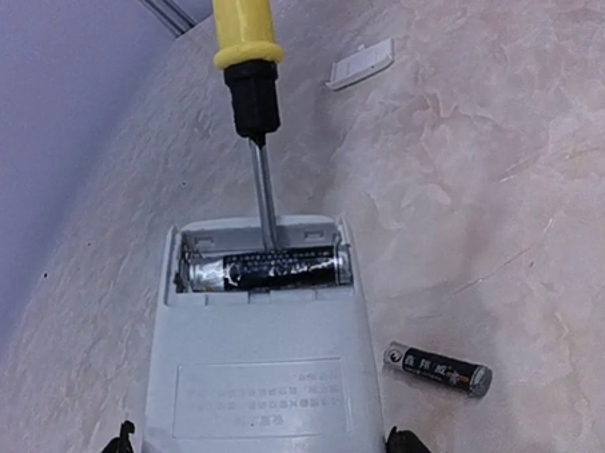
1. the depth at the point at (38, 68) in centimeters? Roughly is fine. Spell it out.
Fifty-eight centimetres
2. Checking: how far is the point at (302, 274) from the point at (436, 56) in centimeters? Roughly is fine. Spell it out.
Twenty centimetres
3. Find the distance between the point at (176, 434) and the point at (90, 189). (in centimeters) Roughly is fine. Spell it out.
Fifty-four centimetres
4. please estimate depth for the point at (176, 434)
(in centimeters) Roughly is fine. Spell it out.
Nine centimetres
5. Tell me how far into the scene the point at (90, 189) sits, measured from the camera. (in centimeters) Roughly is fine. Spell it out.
Fifty-six centimetres
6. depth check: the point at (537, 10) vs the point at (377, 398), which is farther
The point at (537, 10)
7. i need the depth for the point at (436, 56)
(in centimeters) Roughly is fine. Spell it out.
Twenty-seven centimetres
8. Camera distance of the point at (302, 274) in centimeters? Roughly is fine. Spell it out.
Thirteen centimetres
